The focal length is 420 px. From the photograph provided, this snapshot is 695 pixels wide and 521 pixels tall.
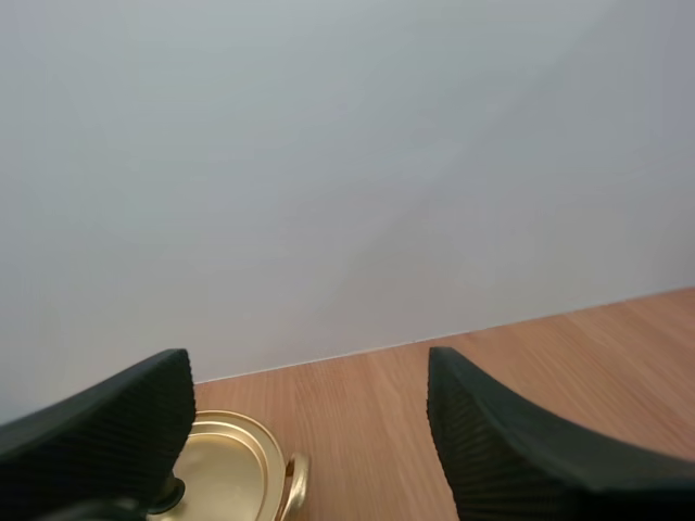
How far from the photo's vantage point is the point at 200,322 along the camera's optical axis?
48.3cm

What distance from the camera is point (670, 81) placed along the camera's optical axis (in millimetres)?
451

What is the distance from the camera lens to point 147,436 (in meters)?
0.092

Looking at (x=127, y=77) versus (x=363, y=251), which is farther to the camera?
(x=363, y=251)

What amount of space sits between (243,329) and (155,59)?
0.291m

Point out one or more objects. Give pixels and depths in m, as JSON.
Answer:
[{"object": "side handle", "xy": [295, 484], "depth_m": 0.264}]

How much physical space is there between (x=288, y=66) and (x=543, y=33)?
25.2 centimetres

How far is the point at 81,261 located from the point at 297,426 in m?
0.281

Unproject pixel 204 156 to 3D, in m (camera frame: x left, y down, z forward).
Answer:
(0.146, -0.100, 0.408)

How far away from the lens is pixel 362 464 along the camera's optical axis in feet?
1.263

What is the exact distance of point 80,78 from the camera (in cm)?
36.2

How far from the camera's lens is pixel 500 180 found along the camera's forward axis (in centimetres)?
46.6

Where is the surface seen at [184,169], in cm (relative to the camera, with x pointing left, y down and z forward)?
(16.7, -8.8, 41.0)

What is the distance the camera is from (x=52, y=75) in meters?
0.357

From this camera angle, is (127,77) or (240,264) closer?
(127,77)

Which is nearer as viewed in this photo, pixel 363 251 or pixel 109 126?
pixel 109 126

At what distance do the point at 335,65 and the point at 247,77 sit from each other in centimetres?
8.2

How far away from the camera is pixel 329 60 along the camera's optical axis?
0.389 meters
